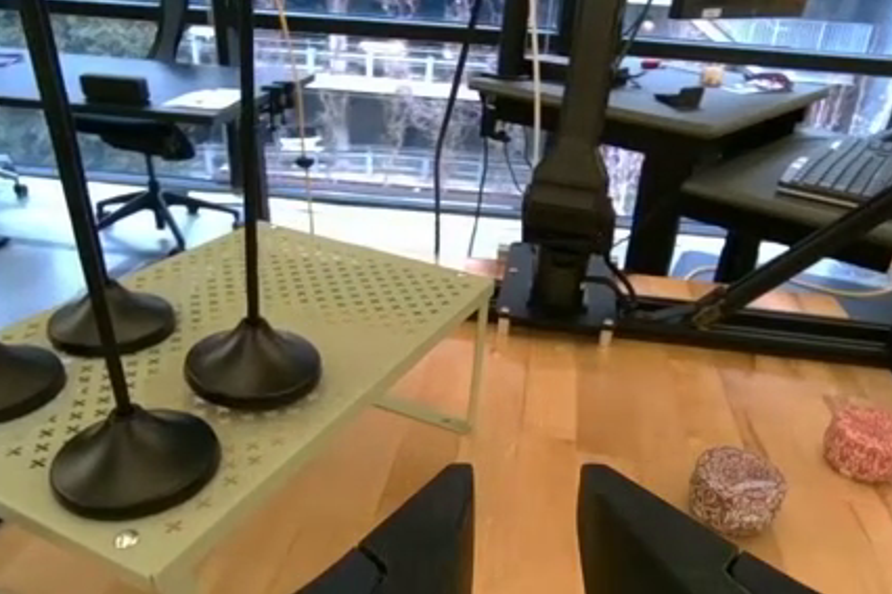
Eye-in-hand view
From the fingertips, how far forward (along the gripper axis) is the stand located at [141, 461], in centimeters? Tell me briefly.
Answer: About 15.5 centimetres along the axis.
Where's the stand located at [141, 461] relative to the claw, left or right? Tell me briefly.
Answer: Left, no doubt.
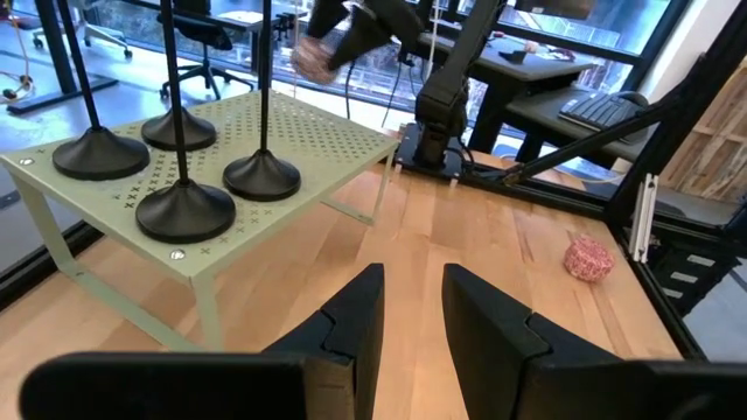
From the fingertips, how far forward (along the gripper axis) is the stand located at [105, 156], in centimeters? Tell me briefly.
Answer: About 20.9 centimetres along the axis.
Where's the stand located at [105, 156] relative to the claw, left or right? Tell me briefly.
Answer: Left, no doubt.
